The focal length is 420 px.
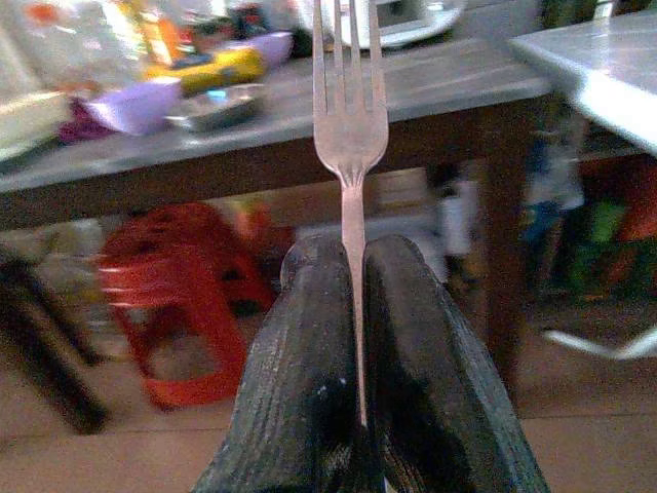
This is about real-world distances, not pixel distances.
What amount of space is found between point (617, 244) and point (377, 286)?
1.064 meters

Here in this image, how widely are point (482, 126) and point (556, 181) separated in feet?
1.316

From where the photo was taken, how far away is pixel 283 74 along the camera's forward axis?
86.3 cm

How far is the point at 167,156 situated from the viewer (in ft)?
1.879

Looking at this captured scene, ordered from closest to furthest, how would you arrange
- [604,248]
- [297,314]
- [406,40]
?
[297,314], [406,40], [604,248]

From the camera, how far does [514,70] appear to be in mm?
540

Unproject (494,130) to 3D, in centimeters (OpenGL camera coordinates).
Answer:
(21.0, 14.0, -53.1)

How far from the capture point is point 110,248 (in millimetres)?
924

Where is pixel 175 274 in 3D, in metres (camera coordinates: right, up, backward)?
(-0.321, -0.069, -0.872)

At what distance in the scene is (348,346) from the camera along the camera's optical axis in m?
0.062

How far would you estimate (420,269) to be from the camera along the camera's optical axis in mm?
78

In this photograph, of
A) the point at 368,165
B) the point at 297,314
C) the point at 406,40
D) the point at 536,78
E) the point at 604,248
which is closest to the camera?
the point at 297,314

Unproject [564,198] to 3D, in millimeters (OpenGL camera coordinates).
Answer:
(461, 84, -818)

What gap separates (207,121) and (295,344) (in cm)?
57.5

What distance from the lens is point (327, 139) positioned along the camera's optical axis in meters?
0.128

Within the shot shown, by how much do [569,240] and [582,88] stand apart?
0.577 m

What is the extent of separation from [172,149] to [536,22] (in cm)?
92.6

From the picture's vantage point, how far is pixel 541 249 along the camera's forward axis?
38.91 inches

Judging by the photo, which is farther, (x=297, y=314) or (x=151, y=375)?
(x=151, y=375)

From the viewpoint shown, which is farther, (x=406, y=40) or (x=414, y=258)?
(x=406, y=40)

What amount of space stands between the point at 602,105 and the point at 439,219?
0.600 m

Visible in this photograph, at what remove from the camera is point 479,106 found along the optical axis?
1.650ft

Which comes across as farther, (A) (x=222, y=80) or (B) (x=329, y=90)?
(A) (x=222, y=80)
